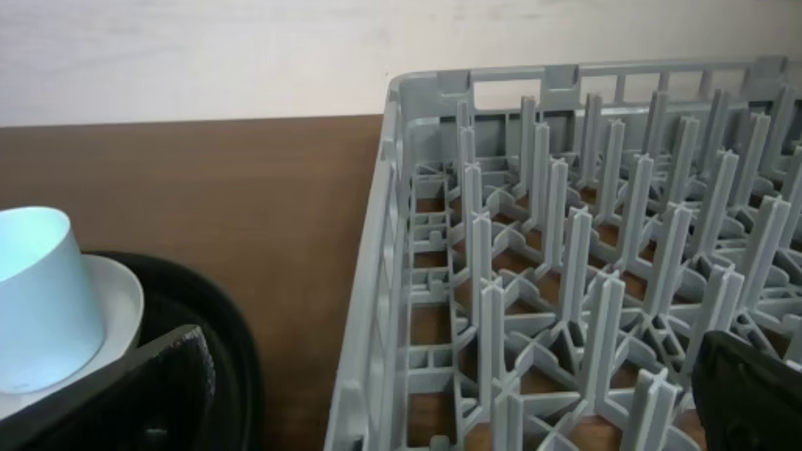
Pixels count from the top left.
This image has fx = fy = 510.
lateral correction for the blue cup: Left
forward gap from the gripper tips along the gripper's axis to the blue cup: 126 mm
